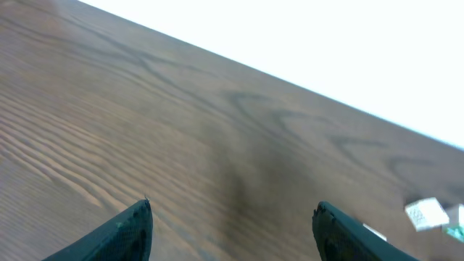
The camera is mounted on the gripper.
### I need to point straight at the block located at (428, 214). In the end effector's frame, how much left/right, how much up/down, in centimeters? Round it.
26 cm to the right, 16 cm down

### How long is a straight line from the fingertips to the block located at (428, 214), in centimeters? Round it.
35 cm

